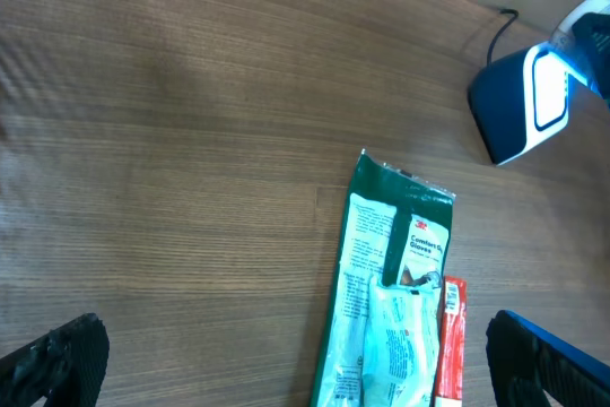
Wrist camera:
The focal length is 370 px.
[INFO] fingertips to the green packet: 29.7 centimeters
